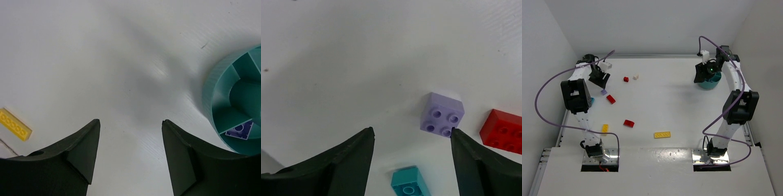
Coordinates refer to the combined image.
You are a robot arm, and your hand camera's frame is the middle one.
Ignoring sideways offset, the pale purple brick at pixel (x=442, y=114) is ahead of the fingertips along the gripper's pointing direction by 2.5 centimetres.
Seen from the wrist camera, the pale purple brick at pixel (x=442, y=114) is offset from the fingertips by 2.6 centimetres to the right.
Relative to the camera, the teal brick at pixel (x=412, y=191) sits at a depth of 22.9 centimetres.
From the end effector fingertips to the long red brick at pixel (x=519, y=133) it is 10.4 centimetres.
